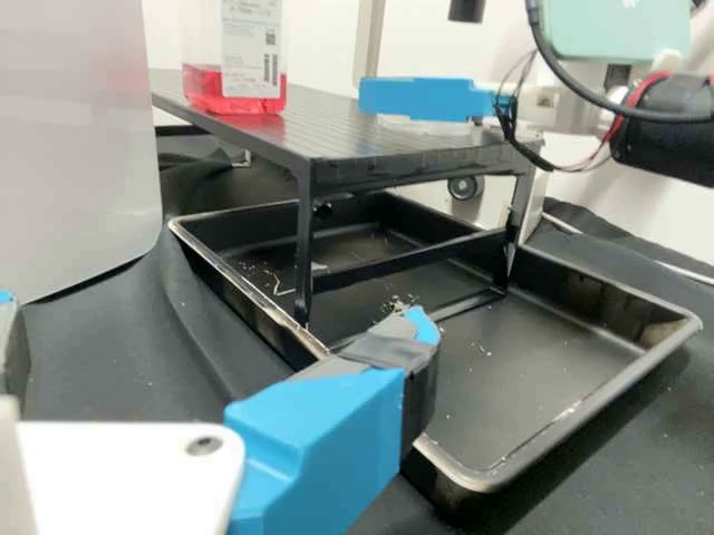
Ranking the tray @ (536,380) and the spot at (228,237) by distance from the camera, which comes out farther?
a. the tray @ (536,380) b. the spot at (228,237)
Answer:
b
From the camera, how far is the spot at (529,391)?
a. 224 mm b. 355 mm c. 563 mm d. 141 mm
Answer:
b
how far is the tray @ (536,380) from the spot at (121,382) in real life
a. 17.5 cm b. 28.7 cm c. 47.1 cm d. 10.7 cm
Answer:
b
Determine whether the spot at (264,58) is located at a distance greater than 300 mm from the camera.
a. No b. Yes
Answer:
b
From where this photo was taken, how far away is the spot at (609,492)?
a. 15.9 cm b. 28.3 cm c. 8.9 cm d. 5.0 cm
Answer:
b
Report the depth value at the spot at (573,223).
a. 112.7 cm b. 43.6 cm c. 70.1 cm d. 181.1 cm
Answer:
c
